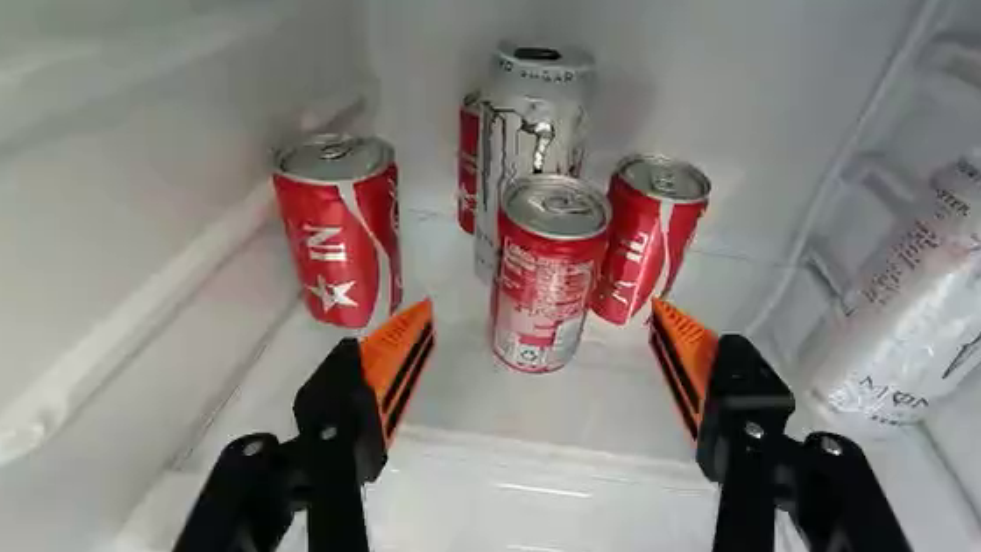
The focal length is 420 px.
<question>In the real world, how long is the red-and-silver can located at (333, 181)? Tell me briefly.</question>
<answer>Somewhere around 10.6 cm.</answer>
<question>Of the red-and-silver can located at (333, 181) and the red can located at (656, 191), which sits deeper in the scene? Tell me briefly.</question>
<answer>I think the red can.</answer>
